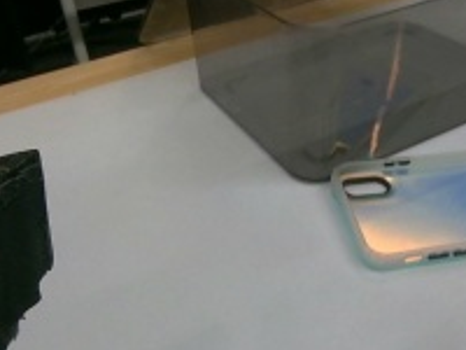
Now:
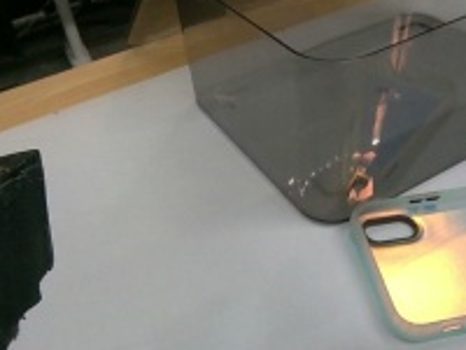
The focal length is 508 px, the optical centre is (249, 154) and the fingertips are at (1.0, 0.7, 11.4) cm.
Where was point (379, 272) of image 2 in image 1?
[354, 217]
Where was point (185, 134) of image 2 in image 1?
[188, 113]
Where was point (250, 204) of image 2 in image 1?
[244, 168]
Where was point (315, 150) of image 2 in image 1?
[304, 122]
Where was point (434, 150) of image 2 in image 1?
[409, 128]
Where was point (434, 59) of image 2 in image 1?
[415, 57]
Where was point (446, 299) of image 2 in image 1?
[410, 238]
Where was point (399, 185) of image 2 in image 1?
[376, 153]
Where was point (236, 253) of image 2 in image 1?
[230, 204]
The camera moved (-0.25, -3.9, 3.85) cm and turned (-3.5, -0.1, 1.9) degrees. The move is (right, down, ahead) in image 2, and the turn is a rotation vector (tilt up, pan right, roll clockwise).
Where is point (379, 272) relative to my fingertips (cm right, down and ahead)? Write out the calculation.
In image 1: (354, 217)
Lens distortion: small
Corrected for the turn = (354, 217) rotated by (3.5, 0.1, -1.9) degrees = (356, 182)
Parallax in y = 182 − 272 = -90 px
Pixels from centre = 182 − 154 = 28 px
Depth = (focal length × move down − pixels from centre × move ahead) / parallax = (508 × (-3.9) − 28 × 3.85) / (-90) = (-1981.2 − 107.8) / (-90) = -2089 / (-90) = 23.2 cm
Right of the camera = (x − centre x) × depth / focal length = (379 − 249) × 23.2 / 508 = 5.9 cm
Down from the camera = (y − centre y) × depth / focal length = (272 − 154) × 23.2 / 508 = 5.4 cm
From the fingertips = (right, down, depth) − fingertips = (5.9, 5.4, 23.2) − (1.0, 0.7, 11.4) = (4.9, 4.7, 11.8) cm
Between the fingers? no
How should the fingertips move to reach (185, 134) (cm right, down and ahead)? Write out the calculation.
In image 1: (188, 113)
Lens distortion: small
Corrected for the turn = (188, 113) rotated by (3.5, 0.1, -1.9) degrees = (187, 84)
Parallax in y = 84 − 134 = -50 px
Pixels from centre = 84 − 154 = -70 px
Depth = (focal length × move down − pixels from centre × move ahead) / parallax = (508 × (-3.9) − (-70) × 3.85) / (-50) = (-1981.2 − (-269.5)) / (-50) = -1711.7 / (-50) = 34.2 cm
Right of the camera = (x − centre x) × depth / focal length = (185 − 249) × 34.2 / 508 = -4.3 cm
Down from the camera = (y − centre y) × depth / focal length = (134 − 154) × 34.2 / 508 = -1.3 cm
From the fingertips = (right, down, depth) − fingertips = (-4.3, -1.3, 34.2) − (1.0, 0.7, 11.4) = (-5.3, -2.0, 22.8) cm
Between the fingers? no
